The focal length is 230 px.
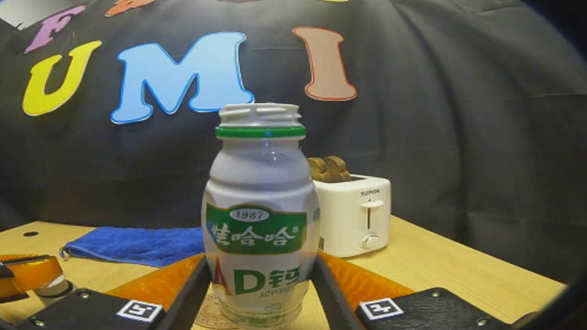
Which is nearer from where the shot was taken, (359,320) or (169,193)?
(359,320)

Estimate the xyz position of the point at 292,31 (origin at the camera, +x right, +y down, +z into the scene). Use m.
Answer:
(0.024, -0.422, 0.517)

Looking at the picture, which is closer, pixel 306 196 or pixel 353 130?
pixel 306 196

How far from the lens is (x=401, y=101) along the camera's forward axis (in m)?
0.575

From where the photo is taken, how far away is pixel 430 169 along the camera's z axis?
0.587 m

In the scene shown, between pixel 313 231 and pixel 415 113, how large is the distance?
630mm

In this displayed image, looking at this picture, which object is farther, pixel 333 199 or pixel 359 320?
pixel 333 199

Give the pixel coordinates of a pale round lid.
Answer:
(53,286)

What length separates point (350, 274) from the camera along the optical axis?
0.108 meters

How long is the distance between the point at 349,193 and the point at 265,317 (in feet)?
0.817

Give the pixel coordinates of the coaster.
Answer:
[212,316]

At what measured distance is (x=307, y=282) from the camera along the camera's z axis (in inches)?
4.87

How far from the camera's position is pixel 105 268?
232 millimetres

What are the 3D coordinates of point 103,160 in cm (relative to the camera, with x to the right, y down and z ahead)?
(-47.3, -2.6, 42.6)

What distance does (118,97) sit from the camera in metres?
0.422

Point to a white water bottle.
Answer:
[259,232]

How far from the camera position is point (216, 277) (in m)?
0.107

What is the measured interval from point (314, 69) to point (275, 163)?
1.721ft

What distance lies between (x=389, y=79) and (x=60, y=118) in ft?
3.269

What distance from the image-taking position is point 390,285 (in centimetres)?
9.2
